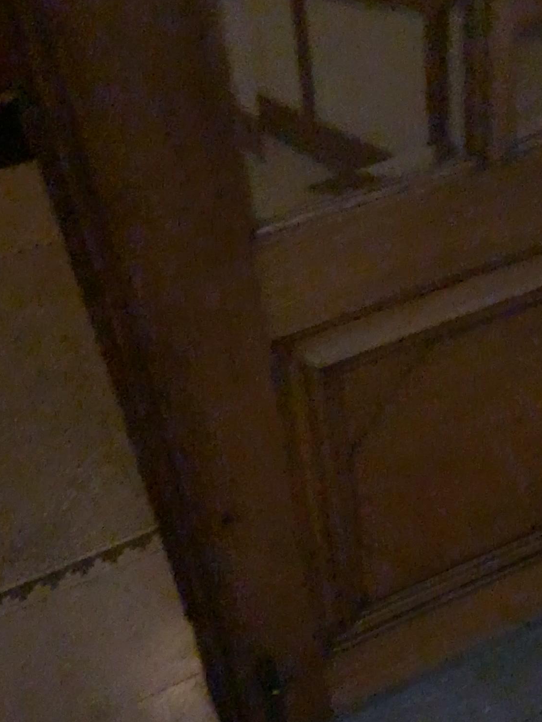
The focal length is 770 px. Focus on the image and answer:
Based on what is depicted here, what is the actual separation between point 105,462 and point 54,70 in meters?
1.72

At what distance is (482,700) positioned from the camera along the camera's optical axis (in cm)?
151

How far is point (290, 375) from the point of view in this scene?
42.5 inches

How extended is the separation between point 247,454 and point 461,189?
470mm

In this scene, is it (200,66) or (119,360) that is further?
(119,360)

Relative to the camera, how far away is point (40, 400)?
2696 millimetres

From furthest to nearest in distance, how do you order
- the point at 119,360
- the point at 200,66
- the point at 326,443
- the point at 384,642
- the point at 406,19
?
the point at 406,19, the point at 384,642, the point at 326,443, the point at 119,360, the point at 200,66

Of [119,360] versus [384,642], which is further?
[384,642]

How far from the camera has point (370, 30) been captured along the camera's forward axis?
346 cm

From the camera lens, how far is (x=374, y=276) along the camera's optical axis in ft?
3.45

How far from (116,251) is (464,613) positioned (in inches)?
42.1

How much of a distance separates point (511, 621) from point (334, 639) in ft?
1.48

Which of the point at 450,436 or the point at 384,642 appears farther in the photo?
the point at 384,642

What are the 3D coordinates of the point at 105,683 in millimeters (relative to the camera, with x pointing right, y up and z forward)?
(-367, -715, 1675)

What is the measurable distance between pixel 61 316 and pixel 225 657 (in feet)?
7.19

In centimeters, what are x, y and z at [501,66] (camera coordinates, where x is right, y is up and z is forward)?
(31, 40, 106)

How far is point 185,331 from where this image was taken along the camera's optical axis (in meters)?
0.97

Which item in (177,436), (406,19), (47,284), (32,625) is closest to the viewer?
(177,436)

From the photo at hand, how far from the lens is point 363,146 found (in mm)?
3797

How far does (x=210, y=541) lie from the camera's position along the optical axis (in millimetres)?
1159

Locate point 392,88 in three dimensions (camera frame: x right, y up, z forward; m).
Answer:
(0.53, 1.19, 3.41)

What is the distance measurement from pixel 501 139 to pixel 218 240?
421mm

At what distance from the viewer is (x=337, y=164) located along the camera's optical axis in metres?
4.09
